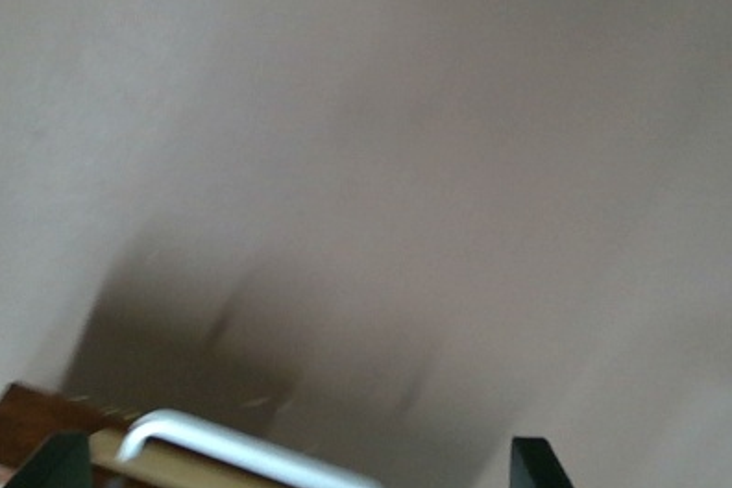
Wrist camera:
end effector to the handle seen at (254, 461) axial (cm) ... 25
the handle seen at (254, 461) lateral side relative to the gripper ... left
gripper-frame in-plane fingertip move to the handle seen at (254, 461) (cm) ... left by 5, down by 13
